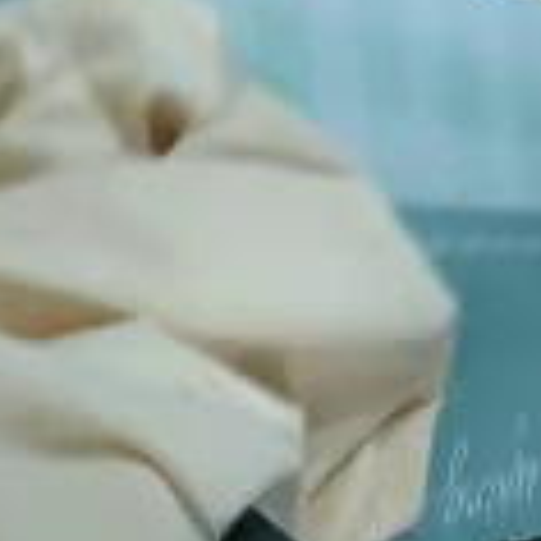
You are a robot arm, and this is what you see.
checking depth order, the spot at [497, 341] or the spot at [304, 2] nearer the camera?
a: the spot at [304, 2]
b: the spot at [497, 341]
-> a: the spot at [304, 2]
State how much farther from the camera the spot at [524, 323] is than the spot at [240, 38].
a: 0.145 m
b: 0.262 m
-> a: 0.145 m
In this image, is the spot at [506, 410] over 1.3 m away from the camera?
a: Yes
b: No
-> b: No
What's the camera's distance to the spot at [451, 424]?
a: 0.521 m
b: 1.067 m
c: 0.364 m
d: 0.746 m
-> a: 0.521 m
